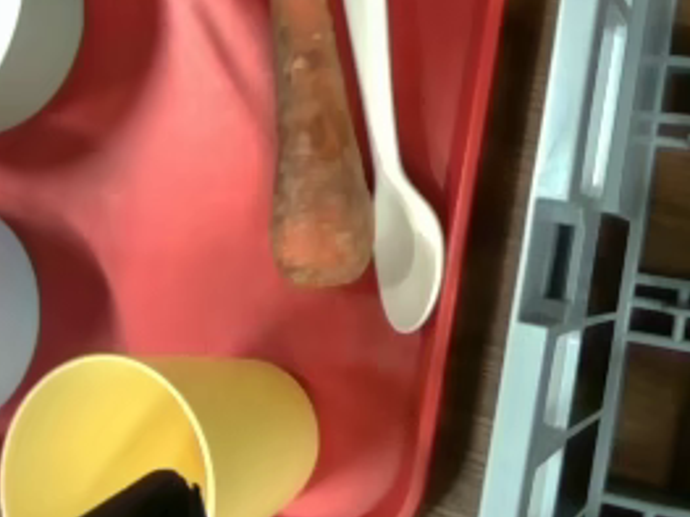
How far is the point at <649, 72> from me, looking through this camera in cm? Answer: 25.1 cm
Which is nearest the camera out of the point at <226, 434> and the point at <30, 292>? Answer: the point at <226, 434>
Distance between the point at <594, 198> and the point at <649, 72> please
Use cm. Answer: 6.6 cm
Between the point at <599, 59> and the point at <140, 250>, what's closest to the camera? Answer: the point at <599, 59>
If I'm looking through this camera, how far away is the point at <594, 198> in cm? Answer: 21.2 cm
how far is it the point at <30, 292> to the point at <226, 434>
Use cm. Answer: 14.8 cm
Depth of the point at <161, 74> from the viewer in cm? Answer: 36.2 cm
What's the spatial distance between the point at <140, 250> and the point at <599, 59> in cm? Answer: 22.6 cm
